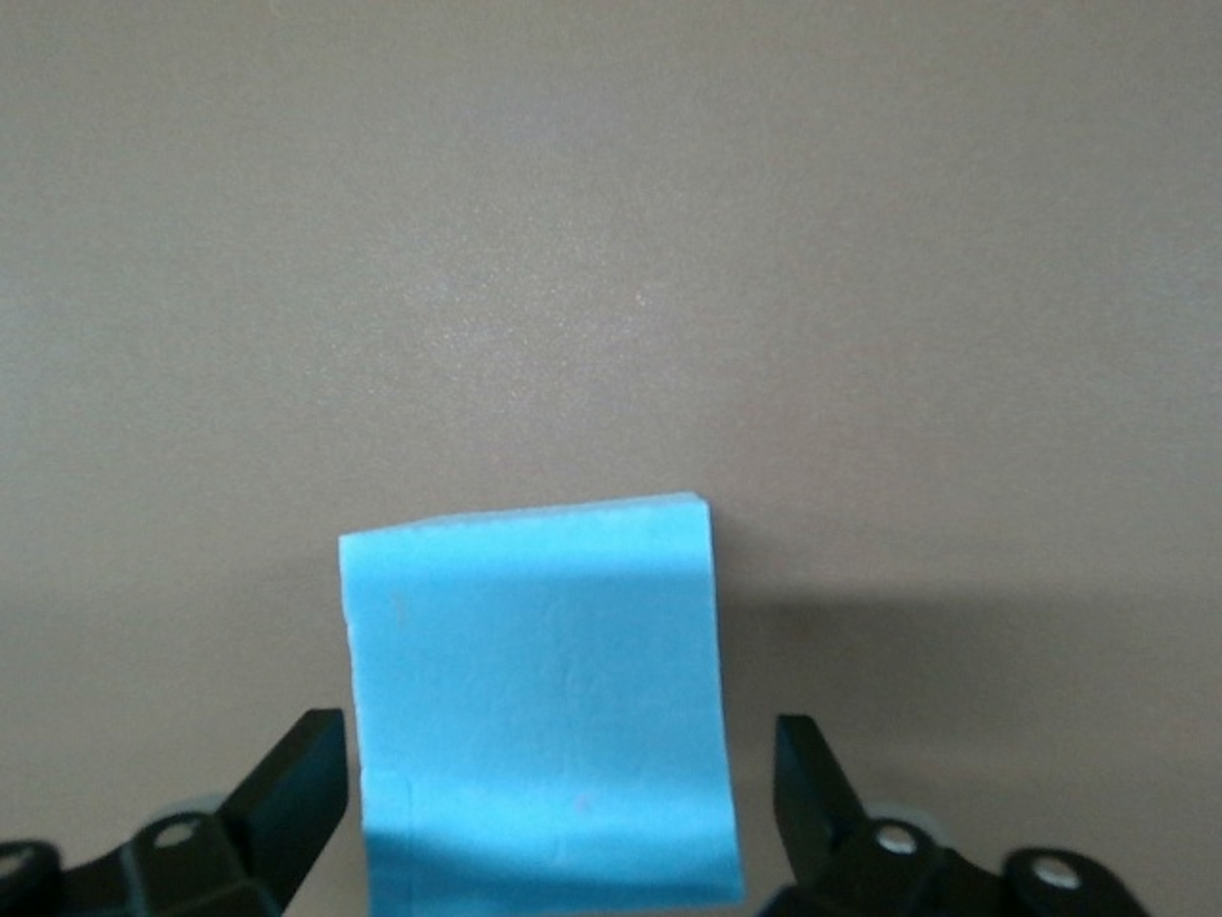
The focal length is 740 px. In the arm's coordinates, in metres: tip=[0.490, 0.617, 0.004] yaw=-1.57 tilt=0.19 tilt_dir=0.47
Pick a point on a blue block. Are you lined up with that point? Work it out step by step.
Blue block: pixel (545, 709)
Spot straight below the gripper: (567, 730)
Error right in the image ≈ 0.004 m
Error up in the image ≈ 0.019 m
Image right, in the arm's axes = (cos(yaw), sin(yaw)) = (cos(-1.57), sin(-1.57)) = (0.001, -1.000)
Image up, in the arm's axes = (-sin(yaw), cos(yaw)) = (1.000, 0.001)
Move = error right · image right + error up · image up = 0.004 · (0.001, -1.000) + 0.019 · (1.000, 0.001) = (0.019, -0.004) m
New position = tip + move = (0.490, 0.617) + (0.019, -0.004) = (0.509, 0.613) m
Distance to move = √(0.019² + (-0.004)²) = 0.019 m
Lined up (within 0.02 m)? 0.019 < 0.02, so yes
